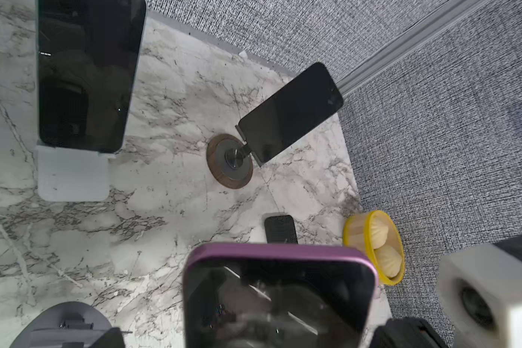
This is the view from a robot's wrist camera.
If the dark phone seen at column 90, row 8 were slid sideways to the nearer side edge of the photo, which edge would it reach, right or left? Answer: left
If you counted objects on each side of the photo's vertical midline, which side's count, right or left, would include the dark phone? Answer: left
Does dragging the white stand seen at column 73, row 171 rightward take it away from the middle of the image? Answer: no
